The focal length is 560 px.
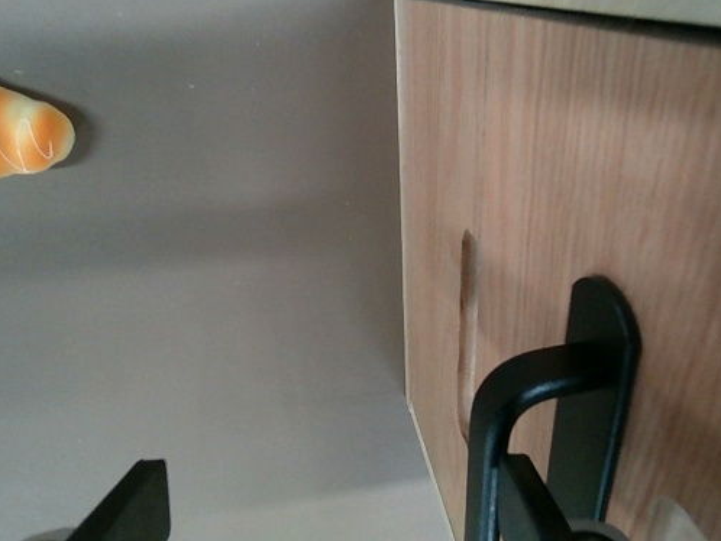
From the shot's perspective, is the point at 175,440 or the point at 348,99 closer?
the point at 348,99

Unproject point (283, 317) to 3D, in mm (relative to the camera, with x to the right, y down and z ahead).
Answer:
(-58, 36, 429)

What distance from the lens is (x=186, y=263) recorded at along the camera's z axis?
0.40m

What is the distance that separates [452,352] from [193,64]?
0.752ft

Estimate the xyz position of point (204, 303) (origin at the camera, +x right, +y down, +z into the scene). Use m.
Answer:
(-0.114, 0.024, 0.414)

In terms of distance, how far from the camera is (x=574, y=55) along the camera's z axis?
5.60 inches

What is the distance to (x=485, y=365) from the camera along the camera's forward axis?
0.25 meters

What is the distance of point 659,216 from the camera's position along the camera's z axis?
0.12 meters

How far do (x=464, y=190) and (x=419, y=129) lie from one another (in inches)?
3.35

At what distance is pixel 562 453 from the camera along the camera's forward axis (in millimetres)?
170

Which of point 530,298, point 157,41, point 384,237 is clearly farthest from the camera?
point 384,237

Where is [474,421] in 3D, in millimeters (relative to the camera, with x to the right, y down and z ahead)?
(31, 41, 154)

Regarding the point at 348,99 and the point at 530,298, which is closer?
the point at 530,298

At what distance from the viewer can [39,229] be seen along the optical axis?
0.37m

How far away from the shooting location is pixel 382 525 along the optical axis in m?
0.56

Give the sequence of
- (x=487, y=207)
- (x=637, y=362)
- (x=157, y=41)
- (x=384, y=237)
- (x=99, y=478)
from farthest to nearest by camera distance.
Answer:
1. (x=99, y=478)
2. (x=384, y=237)
3. (x=157, y=41)
4. (x=487, y=207)
5. (x=637, y=362)

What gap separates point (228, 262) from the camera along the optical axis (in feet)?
1.32

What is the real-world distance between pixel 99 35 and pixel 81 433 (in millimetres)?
304

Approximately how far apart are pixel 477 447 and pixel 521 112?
0.10 meters

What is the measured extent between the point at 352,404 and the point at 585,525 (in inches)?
14.15

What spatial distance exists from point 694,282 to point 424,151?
217 mm

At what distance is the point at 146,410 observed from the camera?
451mm

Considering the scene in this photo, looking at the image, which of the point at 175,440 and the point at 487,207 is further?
the point at 175,440
